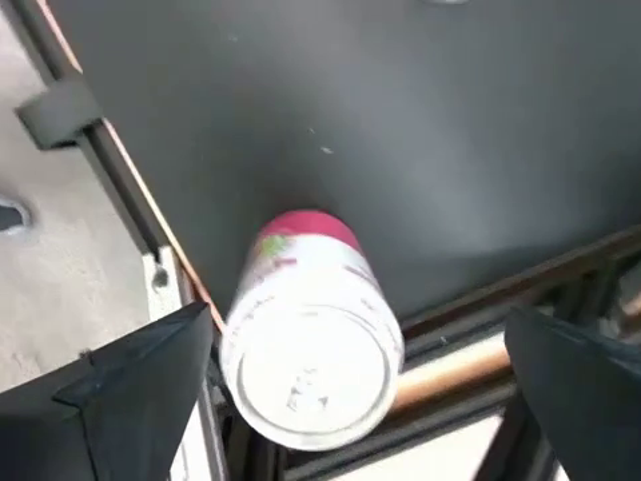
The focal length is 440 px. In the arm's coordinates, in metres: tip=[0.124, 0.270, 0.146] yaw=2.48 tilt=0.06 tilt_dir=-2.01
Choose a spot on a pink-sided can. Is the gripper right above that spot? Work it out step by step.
Pink-sided can: at (311, 333)
Going straight down, the gripper lands at: (341, 198)
Gap right in the image ~ -0.014 m
Gap up in the image ~ -0.018 m
Image right, in the arm's axes = (cos(yaw), sin(yaw)) = (cos(2.48), sin(2.48)) = (-0.789, 0.614)
Image up, in the arm's axes = (-sin(yaw), cos(yaw)) = (-0.614, -0.789)
Move = gap right * image right + gap up * image up = -0.014 * (-0.789, 0.614) + (-0.018) * (-0.614, -0.789) = (0.022, 0.006) m
New position = tip + move = (0.124, 0.270) + (0.022, 0.006) = (0.146, 0.276) m
Distance to move = sqrt(0.022**2 + 0.006**2) = 0.023 m
Lined up (within 0.02 m)? 0.023 >= 0.02, so no
